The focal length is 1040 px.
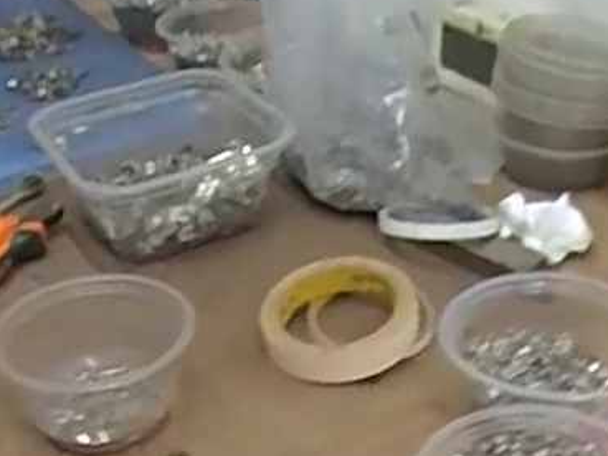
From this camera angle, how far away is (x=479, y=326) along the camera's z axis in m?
0.616

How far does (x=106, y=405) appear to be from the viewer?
597mm

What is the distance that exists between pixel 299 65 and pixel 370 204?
159 mm

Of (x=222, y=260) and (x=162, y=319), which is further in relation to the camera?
(x=222, y=260)

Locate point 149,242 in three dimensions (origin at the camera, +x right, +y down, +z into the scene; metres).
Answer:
(-0.111, 0.010, 0.745)

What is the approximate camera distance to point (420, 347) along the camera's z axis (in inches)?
25.47

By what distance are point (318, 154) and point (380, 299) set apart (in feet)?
0.521

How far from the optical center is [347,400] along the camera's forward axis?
2.033 feet

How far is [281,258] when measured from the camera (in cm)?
77.9

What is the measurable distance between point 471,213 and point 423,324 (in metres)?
0.127

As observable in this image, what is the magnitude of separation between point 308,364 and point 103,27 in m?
0.615

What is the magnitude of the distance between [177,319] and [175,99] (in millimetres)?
294

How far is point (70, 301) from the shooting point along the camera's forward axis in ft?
2.036

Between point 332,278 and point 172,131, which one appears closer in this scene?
point 332,278

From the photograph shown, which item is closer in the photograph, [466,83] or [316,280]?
[316,280]

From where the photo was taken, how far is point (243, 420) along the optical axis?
23.69 inches

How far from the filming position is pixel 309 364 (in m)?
0.636

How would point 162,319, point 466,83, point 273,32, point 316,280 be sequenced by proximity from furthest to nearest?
point 466,83 > point 273,32 > point 316,280 > point 162,319

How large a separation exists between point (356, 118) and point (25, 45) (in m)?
0.444

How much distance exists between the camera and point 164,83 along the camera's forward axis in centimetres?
82.8

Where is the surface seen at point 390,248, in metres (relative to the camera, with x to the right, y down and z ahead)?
(0.063, 0.015, 0.760)

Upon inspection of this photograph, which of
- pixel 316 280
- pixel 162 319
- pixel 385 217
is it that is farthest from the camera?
pixel 385 217

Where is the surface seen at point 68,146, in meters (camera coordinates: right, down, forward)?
(-0.202, -0.070, 0.882)
